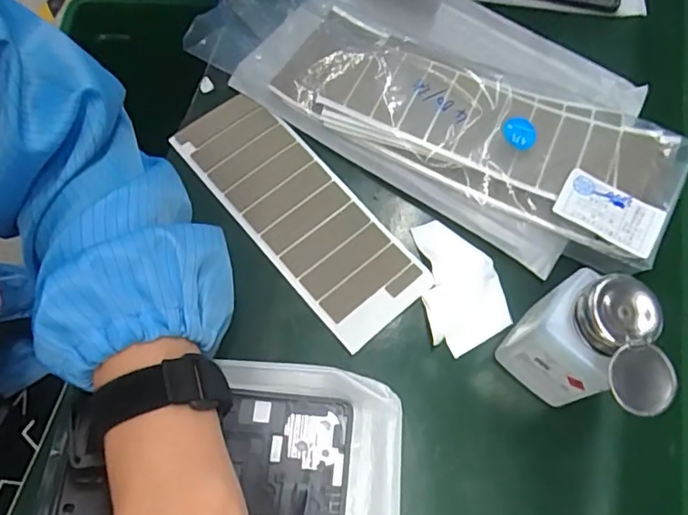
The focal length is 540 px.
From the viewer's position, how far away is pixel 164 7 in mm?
651

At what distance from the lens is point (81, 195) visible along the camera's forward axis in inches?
10.88

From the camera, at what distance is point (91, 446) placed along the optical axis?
257 mm

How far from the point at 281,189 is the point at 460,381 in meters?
0.185

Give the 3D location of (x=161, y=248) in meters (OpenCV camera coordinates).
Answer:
(-0.090, -0.004, 0.266)

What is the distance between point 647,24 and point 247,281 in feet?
1.358

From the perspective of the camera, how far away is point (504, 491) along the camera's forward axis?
33.1 centimetres

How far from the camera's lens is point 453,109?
0.396m

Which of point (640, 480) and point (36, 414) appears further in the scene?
point (36, 414)

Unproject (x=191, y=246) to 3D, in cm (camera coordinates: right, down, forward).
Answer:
(-7.8, -0.6, 27.7)

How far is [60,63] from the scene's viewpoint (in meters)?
0.277

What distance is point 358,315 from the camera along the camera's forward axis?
0.367 m

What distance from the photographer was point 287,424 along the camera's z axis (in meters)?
0.336

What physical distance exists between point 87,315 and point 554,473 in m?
0.283

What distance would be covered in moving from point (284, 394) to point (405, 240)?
13.9 cm

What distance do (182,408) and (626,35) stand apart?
1.531 ft

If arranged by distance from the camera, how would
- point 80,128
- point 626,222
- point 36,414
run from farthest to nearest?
point 36,414 > point 626,222 > point 80,128

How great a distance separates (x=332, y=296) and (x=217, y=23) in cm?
23.4

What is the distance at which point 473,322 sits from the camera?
36.9 cm

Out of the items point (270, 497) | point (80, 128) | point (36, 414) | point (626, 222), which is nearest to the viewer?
point (80, 128)

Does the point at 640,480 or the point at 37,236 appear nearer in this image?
the point at 37,236

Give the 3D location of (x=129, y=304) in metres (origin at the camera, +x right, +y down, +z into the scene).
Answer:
(-0.100, 0.022, 0.252)
